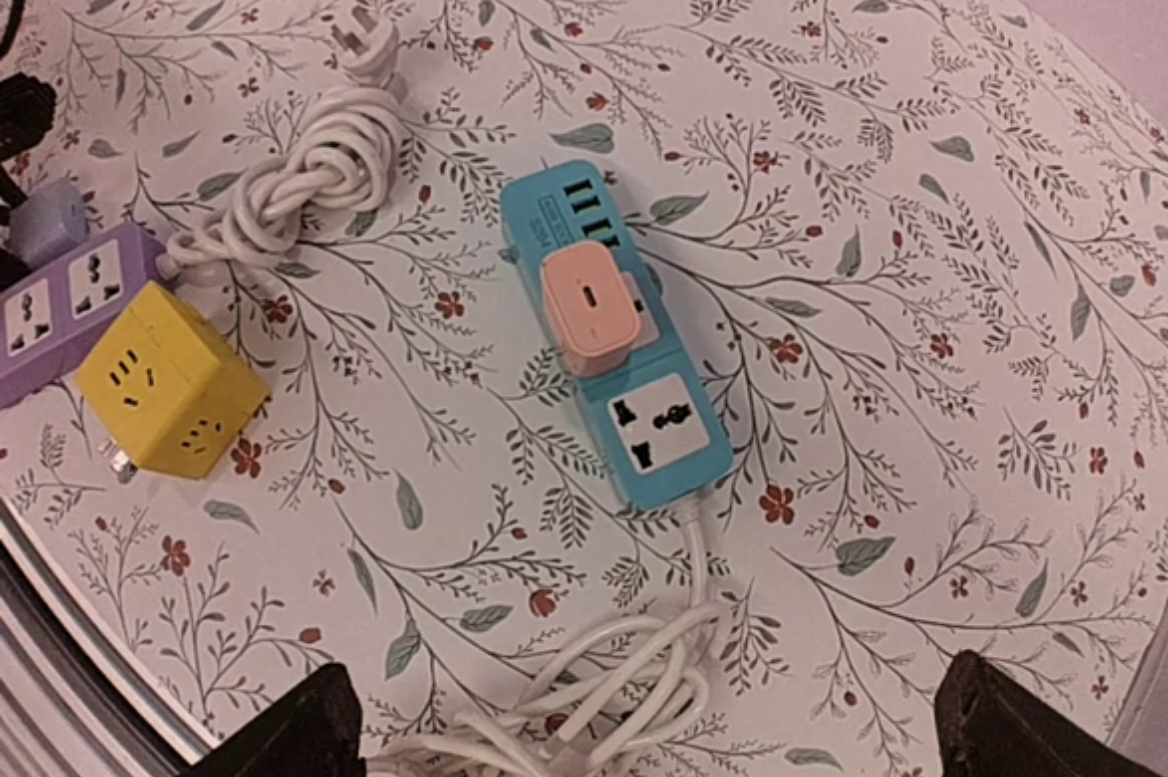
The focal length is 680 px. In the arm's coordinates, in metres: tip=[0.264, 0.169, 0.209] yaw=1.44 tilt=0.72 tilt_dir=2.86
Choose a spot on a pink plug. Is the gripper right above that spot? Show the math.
Pink plug: at (592, 303)
Where the gripper would land: (588, 603)
Gap right in the picture ≈ -0.001 m
Gap up in the picture ≈ 0.112 m
Picture right, in the arm's axes = (cos(yaw), sin(yaw)) = (cos(1.44), sin(1.44)) = (0.130, 0.991)
Picture up, in the arm's axes = (-sin(yaw), cos(yaw)) = (-0.991, 0.130)
Move = gap right · picture right + gap up · picture up = -0.001 · (0.130, 0.991) + 0.112 · (-0.991, 0.130) = (-0.111, 0.014) m
New position = tip + move = (0.264, 0.169) + (-0.111, 0.014) = (0.153, 0.183) m
Distance to move = √((-0.111)² + 0.014²) = 0.112 m
Lined up (within 0.02 m)? 0.112 ≥ 0.02, so no
